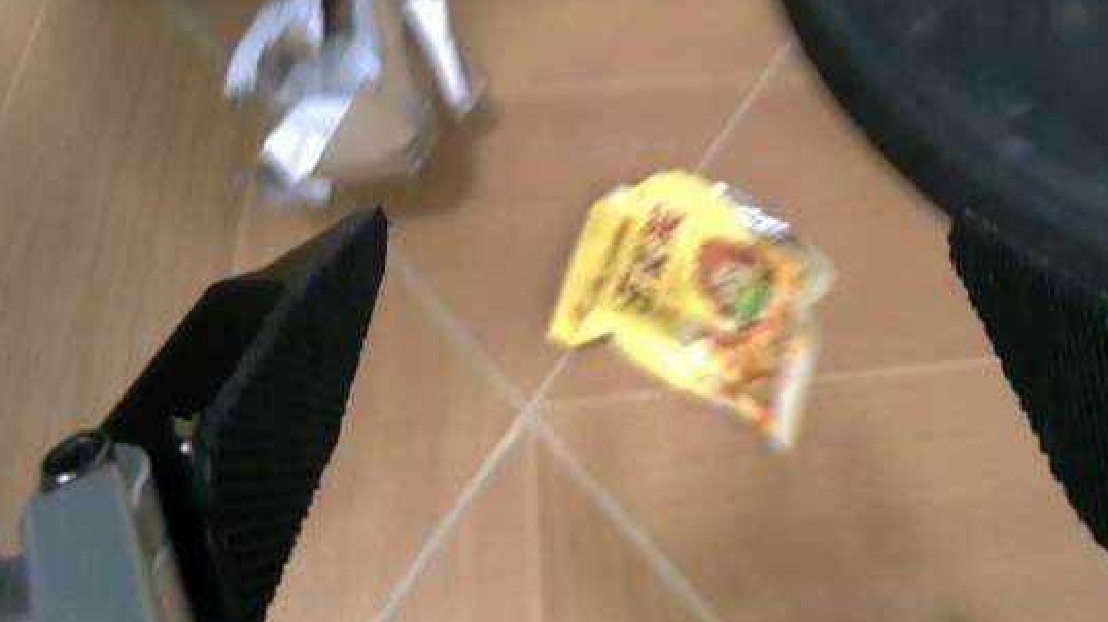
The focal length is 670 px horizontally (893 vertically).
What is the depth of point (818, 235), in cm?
36.4
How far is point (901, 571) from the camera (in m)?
0.297
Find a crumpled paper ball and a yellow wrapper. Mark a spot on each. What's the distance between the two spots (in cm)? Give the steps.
Crumpled paper ball: at (344, 89), depth: about 30.3 cm
Yellow wrapper: at (697, 297), depth: about 34.0 cm
Gap in the image plane: about 18.2 cm
Depth gap = 34.0 - 30.3 = 3.7 cm
Total distance = sqrt(gap in the image plane^2 + depth gap^2) = sqrt(18.2^2 + 3.7^2) = 18.6 cm
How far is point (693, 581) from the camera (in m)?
0.293
